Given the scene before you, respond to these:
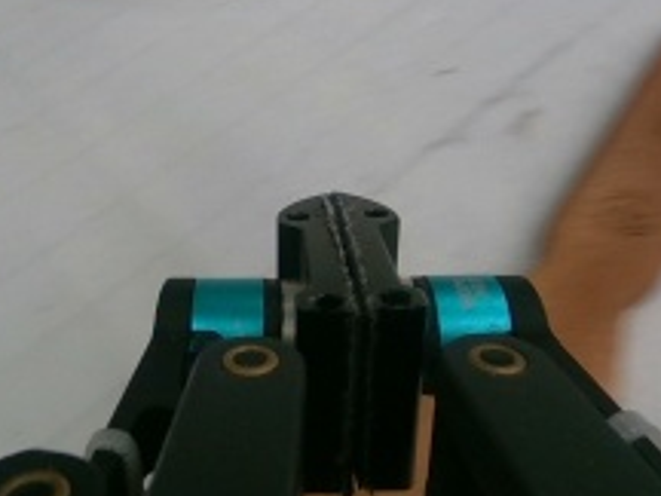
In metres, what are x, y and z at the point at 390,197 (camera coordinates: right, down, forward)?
(0.013, -0.012, 0.157)

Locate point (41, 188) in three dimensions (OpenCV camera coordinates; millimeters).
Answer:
(-72, -15, 158)

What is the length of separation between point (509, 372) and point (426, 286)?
0.018 metres

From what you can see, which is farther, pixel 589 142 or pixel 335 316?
pixel 589 142

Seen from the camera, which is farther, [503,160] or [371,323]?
[503,160]

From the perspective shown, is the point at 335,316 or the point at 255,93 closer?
the point at 335,316

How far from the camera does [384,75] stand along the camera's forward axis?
17.7cm

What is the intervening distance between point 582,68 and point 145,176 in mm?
115

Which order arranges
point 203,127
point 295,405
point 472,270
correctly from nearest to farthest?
point 295,405
point 472,270
point 203,127

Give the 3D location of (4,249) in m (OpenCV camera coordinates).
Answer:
(-0.076, 0.000, 0.149)

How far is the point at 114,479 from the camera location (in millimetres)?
61

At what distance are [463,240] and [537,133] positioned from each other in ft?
0.121

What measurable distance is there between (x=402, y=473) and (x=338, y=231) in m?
0.031

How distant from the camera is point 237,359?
6.8 centimetres

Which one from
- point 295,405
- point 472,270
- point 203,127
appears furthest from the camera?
point 203,127

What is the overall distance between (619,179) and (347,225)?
3.62 inches

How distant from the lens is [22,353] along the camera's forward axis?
0.136 metres

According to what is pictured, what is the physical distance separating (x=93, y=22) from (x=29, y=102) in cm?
3.3

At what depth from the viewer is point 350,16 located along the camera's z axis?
0.619ft

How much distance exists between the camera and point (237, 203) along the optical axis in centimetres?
15.5

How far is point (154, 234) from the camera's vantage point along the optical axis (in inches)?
5.95

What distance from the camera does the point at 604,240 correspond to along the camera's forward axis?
0.149 m

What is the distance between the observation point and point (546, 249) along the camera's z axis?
5.88 inches
